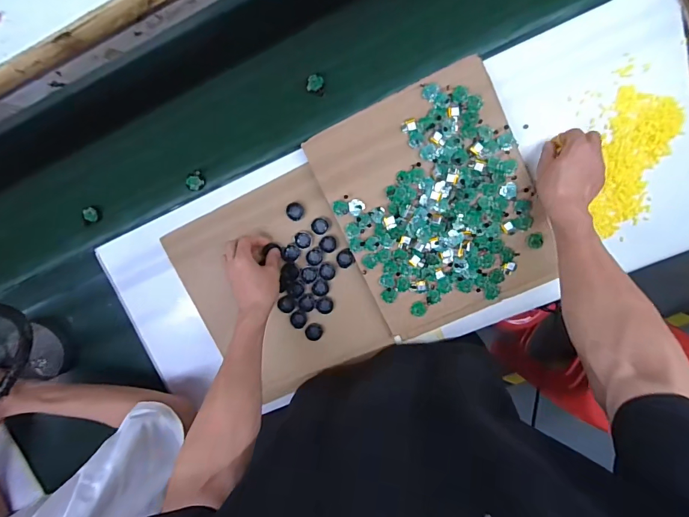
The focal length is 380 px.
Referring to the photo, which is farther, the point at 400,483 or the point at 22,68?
the point at 400,483

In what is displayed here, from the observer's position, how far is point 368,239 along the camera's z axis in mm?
607

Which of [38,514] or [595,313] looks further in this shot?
[38,514]

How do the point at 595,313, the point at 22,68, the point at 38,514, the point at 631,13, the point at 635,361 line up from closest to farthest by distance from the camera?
the point at 22,68 < the point at 635,361 < the point at 595,313 < the point at 38,514 < the point at 631,13

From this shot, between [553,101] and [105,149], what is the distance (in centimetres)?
74.4

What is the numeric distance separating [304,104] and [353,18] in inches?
6.40

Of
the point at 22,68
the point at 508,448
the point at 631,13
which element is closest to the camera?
the point at 22,68

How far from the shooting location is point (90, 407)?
62.5cm

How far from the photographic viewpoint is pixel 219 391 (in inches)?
18.31

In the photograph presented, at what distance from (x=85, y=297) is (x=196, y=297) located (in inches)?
7.93

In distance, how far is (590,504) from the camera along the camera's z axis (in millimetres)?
240

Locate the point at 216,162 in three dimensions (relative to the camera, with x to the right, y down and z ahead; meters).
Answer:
(-0.217, -0.163, 0.648)

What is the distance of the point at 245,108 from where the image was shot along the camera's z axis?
2.063 feet

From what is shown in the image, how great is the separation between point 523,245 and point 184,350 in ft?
2.063

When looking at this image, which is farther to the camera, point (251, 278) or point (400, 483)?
point (251, 278)

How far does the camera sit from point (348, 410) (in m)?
0.472

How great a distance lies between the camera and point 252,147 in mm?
645

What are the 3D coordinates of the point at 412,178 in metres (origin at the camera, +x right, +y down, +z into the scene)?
(0.105, -0.123, 0.588)

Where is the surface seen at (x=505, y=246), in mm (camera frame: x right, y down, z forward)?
(250, -18, 593)

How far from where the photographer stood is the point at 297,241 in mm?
644

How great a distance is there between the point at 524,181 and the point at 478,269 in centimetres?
14.9

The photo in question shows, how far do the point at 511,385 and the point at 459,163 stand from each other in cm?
107.3

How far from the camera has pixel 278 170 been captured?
0.631 metres
